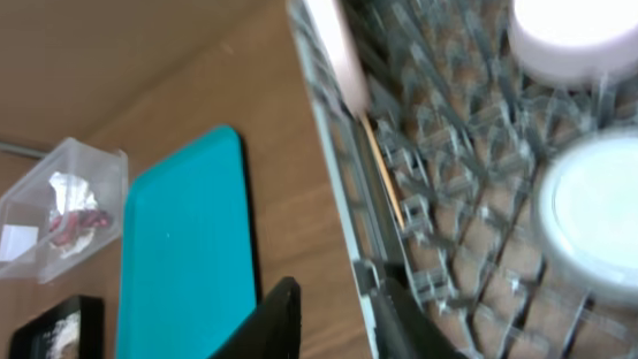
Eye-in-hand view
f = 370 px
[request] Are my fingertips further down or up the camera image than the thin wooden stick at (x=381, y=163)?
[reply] down
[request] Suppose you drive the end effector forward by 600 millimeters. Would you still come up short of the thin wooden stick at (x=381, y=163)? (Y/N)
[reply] N
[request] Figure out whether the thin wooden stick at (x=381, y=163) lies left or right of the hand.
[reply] right
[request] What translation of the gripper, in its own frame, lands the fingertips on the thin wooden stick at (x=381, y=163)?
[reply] right 47 millimeters, then down 101 millimeters, then forward 298 millimeters
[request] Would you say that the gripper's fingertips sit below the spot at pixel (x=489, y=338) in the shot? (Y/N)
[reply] N
